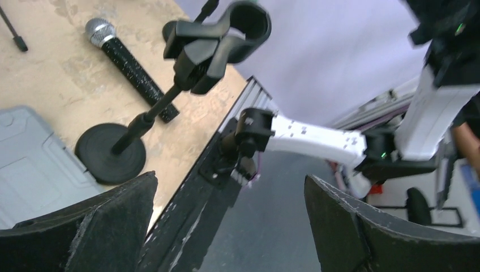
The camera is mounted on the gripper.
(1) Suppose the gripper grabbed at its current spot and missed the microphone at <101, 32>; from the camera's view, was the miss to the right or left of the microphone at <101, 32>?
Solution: Right.
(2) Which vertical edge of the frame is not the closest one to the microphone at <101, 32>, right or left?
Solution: Right.
